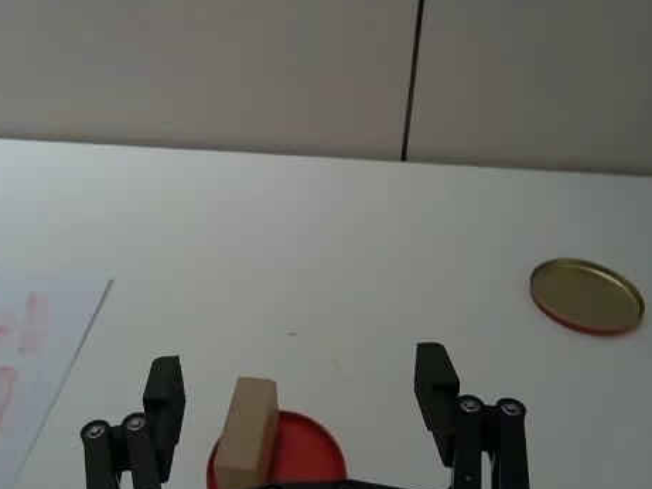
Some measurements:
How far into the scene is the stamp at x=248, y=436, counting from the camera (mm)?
Close to 233 millimetres.
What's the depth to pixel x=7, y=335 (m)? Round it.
I'd estimate 0.32 metres.
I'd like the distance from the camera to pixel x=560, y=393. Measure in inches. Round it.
It's roughly 12 inches from the lens.
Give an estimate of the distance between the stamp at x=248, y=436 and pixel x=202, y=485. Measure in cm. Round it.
~5 centimetres
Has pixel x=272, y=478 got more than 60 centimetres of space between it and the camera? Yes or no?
no
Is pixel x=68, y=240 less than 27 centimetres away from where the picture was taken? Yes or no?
no
